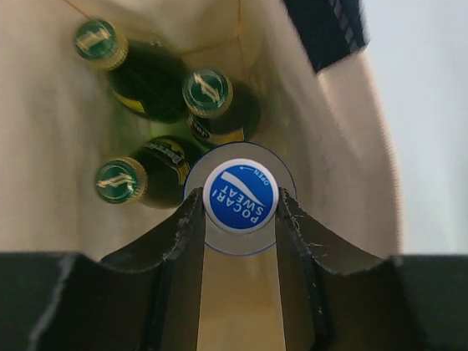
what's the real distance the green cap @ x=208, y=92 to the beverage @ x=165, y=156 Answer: Somewhere around 3.0 in.
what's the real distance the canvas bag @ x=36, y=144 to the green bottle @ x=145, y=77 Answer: Somewhere around 3.5 in.
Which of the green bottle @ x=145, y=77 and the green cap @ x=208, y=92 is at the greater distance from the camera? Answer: It's the green bottle.
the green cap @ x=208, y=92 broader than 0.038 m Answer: nope
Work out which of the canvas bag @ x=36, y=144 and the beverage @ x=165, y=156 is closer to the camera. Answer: The canvas bag is closest.
